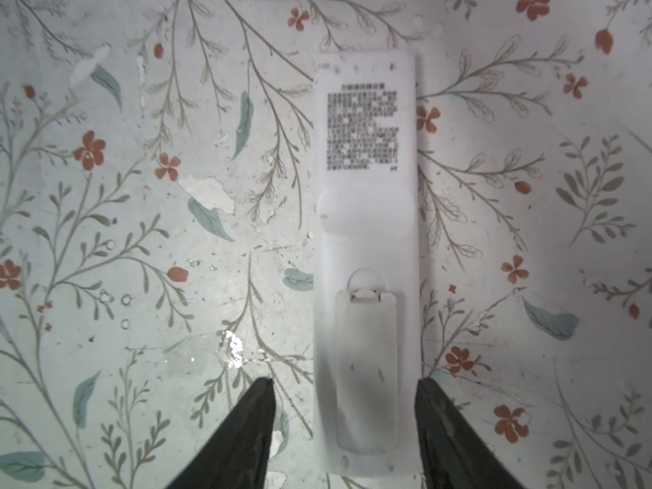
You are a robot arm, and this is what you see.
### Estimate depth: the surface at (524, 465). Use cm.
approximately 12.5 centimeters

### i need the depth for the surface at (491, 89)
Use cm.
approximately 13.3 centimeters

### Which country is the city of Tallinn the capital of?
Estonia

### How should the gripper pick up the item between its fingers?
Close gently across its narrow sides and avoid pressing on the back cover.

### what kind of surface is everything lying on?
A pale surface printed with leafy sprigs and small reddish flowers, with some wet spots on it.

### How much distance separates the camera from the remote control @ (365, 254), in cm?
approximately 11.9 centimeters

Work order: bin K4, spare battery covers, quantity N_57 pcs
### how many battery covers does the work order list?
N_57 pcs

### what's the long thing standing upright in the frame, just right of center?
a white remote, back side up

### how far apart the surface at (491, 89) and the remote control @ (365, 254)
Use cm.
approximately 10.5 centimeters

